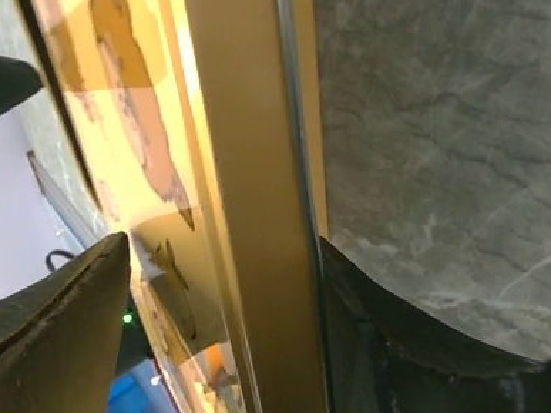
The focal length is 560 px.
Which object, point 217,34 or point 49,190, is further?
point 49,190

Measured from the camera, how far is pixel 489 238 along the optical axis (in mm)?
145

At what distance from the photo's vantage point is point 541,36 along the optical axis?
10.7 cm

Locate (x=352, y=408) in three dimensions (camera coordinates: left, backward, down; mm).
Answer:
(-12, -91, 32)

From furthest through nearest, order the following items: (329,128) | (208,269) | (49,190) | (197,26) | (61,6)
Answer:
1. (49,190)
2. (329,128)
3. (61,6)
4. (208,269)
5. (197,26)

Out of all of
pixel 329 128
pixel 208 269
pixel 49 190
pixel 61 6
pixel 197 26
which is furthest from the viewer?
pixel 49 190

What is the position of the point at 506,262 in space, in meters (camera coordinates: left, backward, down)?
(-0.057, -0.144, 0.014)

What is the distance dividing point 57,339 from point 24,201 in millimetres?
738

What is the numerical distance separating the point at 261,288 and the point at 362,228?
90 mm

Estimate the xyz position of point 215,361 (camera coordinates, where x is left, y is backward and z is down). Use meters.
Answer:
(0.014, -0.131, 0.036)

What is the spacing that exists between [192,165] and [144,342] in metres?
0.527

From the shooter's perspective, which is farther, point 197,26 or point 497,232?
point 497,232

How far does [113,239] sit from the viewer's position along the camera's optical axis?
0.138 metres

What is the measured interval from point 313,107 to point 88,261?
0.274 feet

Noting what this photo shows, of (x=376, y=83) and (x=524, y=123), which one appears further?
(x=376, y=83)

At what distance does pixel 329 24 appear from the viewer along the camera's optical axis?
0.150 m

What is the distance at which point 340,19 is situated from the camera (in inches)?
5.74

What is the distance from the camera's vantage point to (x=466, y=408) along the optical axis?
48 mm

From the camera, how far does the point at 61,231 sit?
0.773 metres

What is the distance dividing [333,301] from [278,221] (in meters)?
0.019

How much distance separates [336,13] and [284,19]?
0.221 feet

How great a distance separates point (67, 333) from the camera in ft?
0.318

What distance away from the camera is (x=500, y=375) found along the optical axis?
44 millimetres
